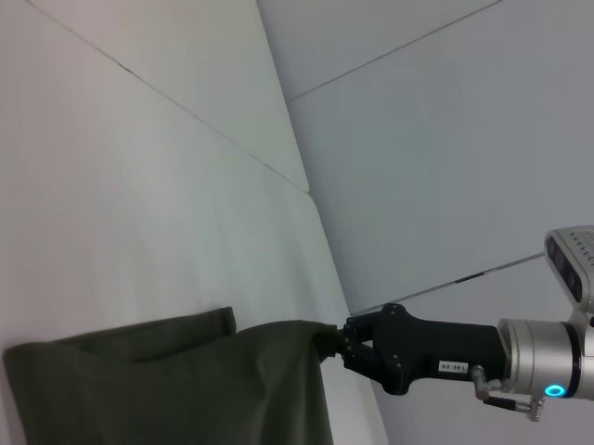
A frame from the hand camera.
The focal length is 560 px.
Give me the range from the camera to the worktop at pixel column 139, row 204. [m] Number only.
0.420
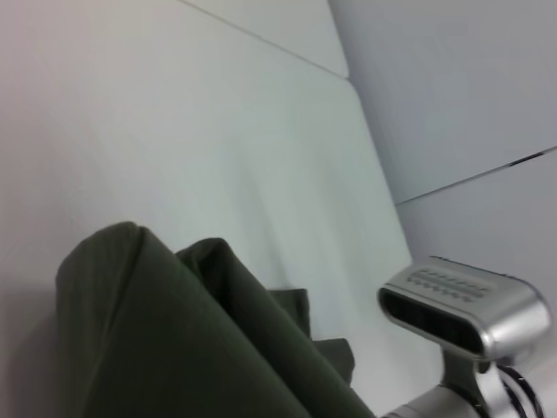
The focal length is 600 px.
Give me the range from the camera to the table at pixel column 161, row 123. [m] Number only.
0.463
